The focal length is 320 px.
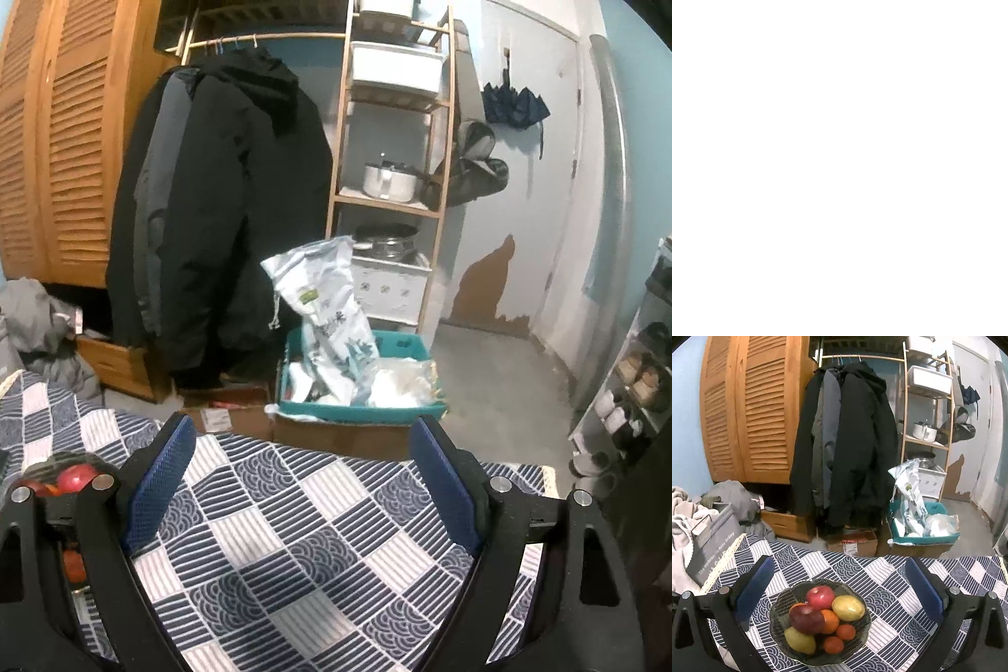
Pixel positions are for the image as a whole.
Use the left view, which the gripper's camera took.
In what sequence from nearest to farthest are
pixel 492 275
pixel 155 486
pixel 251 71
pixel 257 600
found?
pixel 155 486 < pixel 257 600 < pixel 251 71 < pixel 492 275

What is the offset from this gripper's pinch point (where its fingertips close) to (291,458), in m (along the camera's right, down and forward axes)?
(-0.052, 0.149, 0.325)

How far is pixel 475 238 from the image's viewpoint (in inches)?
59.46

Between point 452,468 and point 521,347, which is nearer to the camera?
point 452,468

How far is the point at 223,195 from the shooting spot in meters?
0.56

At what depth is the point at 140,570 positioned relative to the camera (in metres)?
0.26

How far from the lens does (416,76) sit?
54.6 cm

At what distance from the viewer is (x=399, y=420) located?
2.084 feet

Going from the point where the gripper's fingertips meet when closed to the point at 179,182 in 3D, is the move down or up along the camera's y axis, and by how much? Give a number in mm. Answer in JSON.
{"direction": "up", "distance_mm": 345}

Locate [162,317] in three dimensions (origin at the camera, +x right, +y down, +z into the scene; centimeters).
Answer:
(-37.4, -4.1, 62.2)

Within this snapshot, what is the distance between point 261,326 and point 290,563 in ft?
1.67

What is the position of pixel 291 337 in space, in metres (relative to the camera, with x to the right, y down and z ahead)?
(-0.107, 0.005, 0.759)

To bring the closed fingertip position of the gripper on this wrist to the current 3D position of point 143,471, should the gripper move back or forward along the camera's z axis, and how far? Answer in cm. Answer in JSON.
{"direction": "back", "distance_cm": 5.8}

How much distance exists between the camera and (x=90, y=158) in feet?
1.77

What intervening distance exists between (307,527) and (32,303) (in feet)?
3.13

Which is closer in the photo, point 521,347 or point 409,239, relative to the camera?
point 409,239

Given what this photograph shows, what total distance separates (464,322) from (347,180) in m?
1.16

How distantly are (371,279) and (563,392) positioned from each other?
127.3cm

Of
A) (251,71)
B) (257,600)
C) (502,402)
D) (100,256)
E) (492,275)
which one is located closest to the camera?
(257,600)

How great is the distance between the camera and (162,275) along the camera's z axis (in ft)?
1.91

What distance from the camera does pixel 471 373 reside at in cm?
140.8

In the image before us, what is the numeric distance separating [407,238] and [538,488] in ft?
2.38

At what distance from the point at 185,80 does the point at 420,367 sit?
819 mm

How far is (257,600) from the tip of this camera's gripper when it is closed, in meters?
0.33

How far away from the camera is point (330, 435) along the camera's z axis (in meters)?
0.65

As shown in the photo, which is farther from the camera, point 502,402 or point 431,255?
point 502,402

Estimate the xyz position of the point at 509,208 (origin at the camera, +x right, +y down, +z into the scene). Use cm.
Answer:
(92.4, -65.6, 140.3)
